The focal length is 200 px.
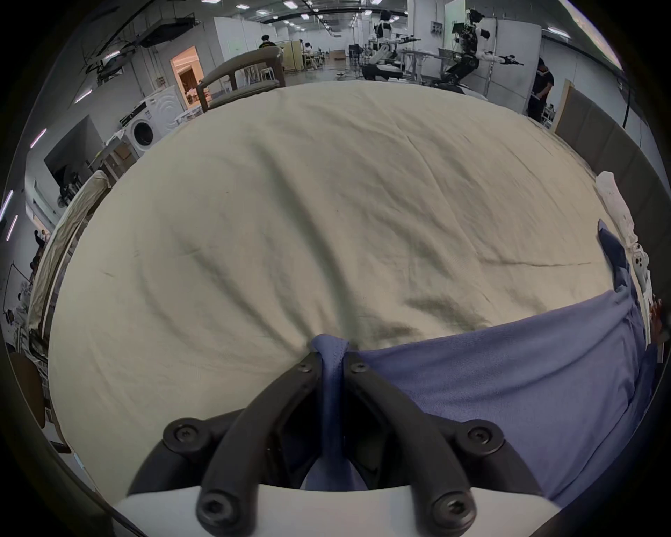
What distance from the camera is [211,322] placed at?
11.2cm

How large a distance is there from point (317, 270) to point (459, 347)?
10.6 cm

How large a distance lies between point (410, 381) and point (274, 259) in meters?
0.117

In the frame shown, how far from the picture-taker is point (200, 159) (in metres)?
0.239

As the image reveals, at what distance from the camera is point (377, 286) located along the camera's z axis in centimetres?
11.8

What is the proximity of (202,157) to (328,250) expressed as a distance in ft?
0.955

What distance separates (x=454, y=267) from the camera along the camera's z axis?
0.121m

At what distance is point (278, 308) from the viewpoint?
0.117 metres

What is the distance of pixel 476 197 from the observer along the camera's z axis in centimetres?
15.2

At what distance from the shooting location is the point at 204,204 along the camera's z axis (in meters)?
0.171

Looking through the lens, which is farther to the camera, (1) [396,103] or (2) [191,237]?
(1) [396,103]

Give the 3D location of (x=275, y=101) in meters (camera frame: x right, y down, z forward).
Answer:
(-0.157, -0.439, 0.380)

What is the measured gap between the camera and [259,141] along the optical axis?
232 millimetres

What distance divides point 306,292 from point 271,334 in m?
0.034

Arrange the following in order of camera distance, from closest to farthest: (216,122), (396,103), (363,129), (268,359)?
(268,359), (363,129), (396,103), (216,122)

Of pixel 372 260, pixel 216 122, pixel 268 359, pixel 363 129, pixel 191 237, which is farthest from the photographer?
pixel 216 122

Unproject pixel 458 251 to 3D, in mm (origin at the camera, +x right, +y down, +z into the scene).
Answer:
(89, -13, 126)

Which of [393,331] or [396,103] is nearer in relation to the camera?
[393,331]

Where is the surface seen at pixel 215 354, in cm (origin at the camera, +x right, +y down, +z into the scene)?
(-7.8, 5.5, 10.5)

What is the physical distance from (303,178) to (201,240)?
4.28 inches

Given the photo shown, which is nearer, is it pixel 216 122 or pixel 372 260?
pixel 372 260

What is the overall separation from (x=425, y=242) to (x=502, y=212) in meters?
0.114

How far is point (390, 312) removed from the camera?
0.111 meters
